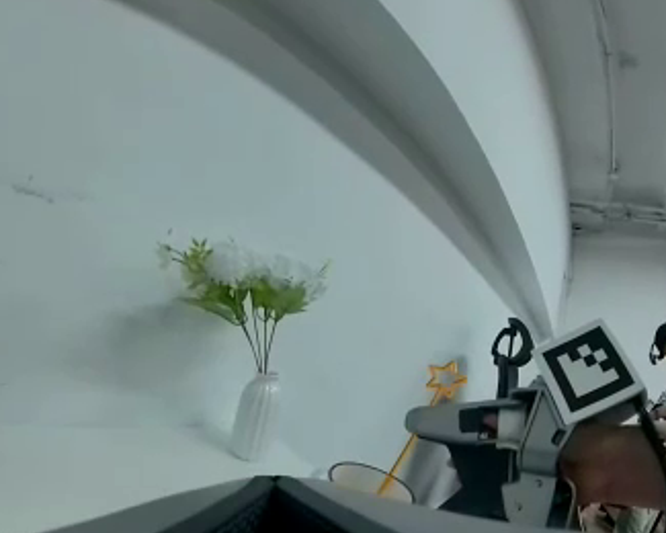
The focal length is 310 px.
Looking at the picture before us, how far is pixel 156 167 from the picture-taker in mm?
356

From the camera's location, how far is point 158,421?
35.8 centimetres

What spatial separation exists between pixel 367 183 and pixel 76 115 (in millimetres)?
536

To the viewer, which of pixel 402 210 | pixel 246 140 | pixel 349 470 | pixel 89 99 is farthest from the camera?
pixel 402 210

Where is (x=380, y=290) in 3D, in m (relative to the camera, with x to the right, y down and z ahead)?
(0.111, 0.054, 0.733)

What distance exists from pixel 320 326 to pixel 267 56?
0.489 metres

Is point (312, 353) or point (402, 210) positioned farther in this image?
point (402, 210)

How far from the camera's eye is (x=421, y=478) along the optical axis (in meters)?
1.129

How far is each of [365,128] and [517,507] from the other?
26.66 inches

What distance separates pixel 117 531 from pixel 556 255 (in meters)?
2.973

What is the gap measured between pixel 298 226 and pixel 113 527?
507 mm

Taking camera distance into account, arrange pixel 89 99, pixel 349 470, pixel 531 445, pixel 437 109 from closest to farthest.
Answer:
pixel 531 445, pixel 349 470, pixel 89 99, pixel 437 109

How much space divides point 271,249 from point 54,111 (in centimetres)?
35.6

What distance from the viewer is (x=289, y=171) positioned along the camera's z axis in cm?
51.8

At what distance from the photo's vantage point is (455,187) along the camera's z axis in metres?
0.984

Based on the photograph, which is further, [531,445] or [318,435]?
[318,435]

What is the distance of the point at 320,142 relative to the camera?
1.861 feet

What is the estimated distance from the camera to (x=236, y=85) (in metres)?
0.435

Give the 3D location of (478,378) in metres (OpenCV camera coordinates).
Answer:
(0.758, 0.540, 1.483)

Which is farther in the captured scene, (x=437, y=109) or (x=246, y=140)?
(x=437, y=109)

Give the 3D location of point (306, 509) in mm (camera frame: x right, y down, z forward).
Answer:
(-5, 72, 75)

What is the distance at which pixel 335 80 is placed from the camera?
1.936 feet

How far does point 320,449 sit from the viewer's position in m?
0.626
